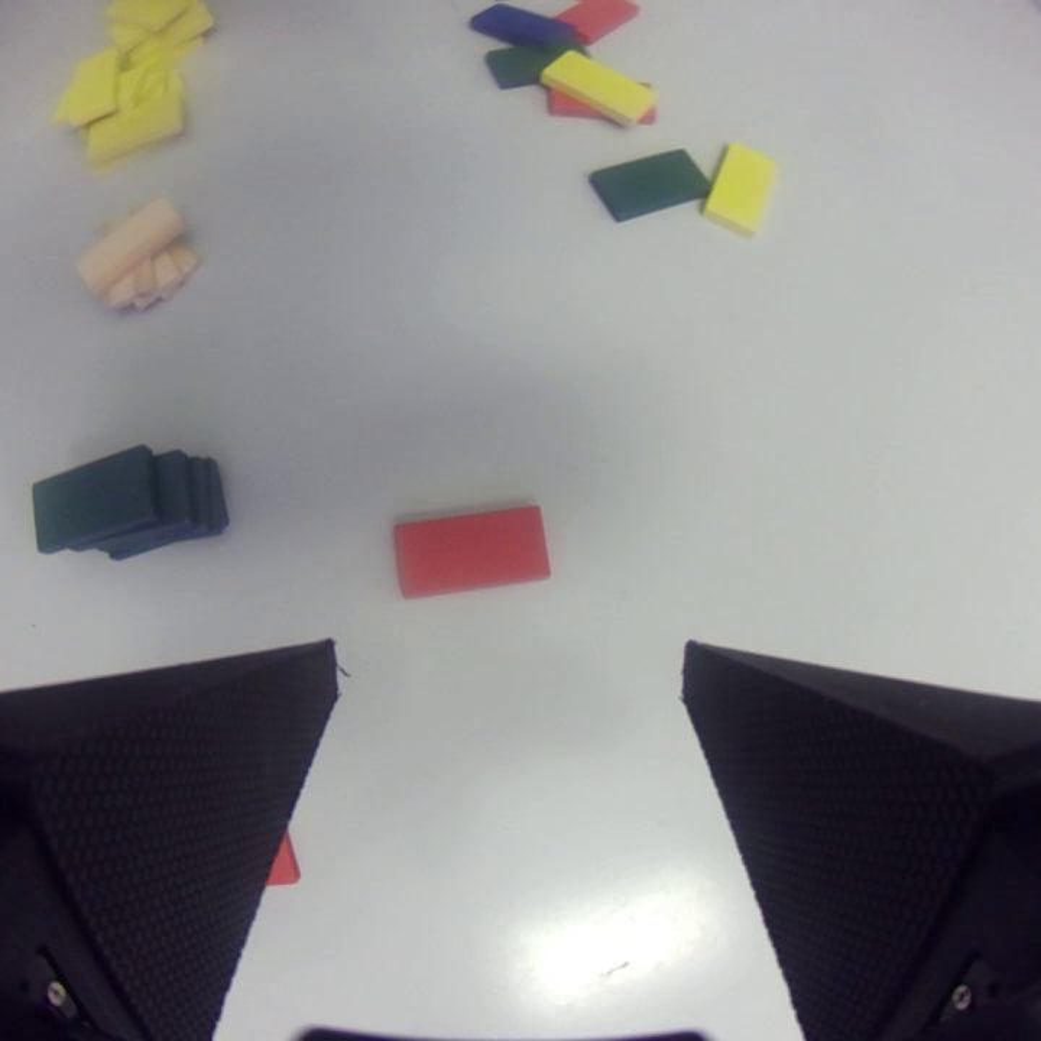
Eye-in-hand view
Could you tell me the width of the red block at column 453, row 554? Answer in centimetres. Approximately 2.1 centimetres
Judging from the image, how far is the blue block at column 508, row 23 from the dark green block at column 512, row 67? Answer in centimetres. Approximately 2.9 centimetres
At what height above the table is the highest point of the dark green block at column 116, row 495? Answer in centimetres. Approximately 2.9 centimetres
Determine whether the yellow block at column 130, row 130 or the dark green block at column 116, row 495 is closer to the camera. The dark green block
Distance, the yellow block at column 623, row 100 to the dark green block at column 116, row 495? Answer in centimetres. Approximately 22.2 centimetres
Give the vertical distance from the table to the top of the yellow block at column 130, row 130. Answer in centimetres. Approximately 1.7 centimetres
